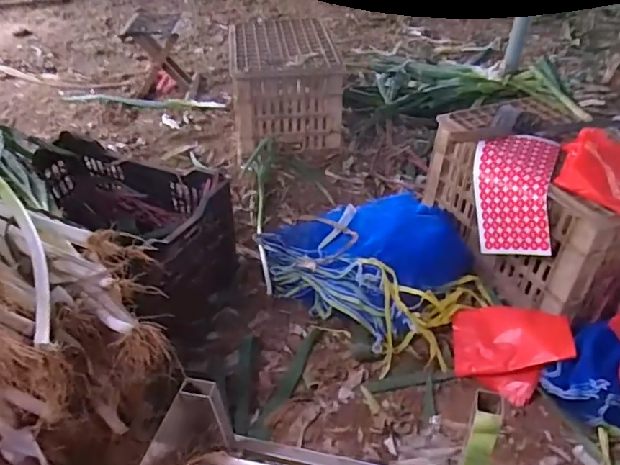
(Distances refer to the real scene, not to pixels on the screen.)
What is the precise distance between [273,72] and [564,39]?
5.769ft

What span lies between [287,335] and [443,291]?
0.34 m

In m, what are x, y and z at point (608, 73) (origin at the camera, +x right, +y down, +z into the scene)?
(1.274, -0.680, 2.229)

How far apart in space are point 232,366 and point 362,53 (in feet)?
5.49

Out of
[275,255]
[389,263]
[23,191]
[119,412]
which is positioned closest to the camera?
[119,412]

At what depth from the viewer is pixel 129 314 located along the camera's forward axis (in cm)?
83.4

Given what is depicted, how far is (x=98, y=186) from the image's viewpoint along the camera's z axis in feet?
4.08

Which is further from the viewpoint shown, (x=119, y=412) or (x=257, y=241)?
(x=257, y=241)

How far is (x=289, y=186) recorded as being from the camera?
61.02 inches

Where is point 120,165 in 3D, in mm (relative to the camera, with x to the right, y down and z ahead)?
(-440, -155, 1217)

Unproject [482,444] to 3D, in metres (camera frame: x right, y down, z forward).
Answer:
(0.175, 0.216, 0.533)

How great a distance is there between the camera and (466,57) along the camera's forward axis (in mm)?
2379

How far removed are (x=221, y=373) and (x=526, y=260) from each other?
0.68 metres

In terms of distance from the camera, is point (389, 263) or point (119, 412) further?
point (389, 263)

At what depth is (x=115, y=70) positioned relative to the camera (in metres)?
2.22

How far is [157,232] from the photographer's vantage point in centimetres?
122.1

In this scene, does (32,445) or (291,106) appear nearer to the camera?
(32,445)

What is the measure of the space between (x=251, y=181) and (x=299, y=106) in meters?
0.27

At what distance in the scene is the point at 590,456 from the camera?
893 millimetres

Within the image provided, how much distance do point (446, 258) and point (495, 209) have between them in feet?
0.49

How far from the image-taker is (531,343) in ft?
3.26

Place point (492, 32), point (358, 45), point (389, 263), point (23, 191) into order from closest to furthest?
point (23, 191), point (389, 263), point (358, 45), point (492, 32)

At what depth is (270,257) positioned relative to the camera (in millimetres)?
1282
